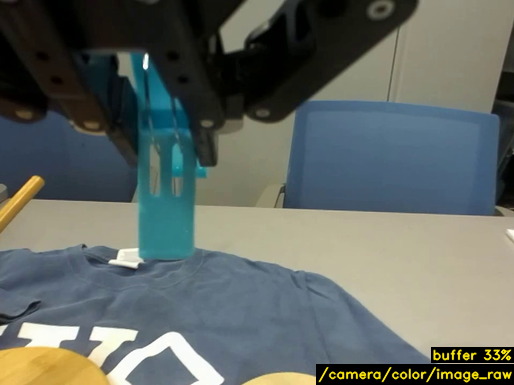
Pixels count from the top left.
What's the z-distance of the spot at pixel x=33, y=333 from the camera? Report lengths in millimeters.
348 millimeters
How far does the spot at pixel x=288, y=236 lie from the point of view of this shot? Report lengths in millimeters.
570 millimeters
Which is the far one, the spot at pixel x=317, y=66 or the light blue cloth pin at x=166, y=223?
the light blue cloth pin at x=166, y=223
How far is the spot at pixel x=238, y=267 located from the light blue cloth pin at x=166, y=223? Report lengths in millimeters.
319 millimeters
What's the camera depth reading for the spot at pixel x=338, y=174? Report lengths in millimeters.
958 millimeters
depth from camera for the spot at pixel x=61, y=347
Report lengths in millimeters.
336 millimeters
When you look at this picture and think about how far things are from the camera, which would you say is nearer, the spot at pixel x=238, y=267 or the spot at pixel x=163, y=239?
the spot at pixel x=163, y=239
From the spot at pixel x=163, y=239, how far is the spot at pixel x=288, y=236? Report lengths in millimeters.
417 millimeters
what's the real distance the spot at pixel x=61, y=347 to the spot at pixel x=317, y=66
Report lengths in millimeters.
342 millimeters
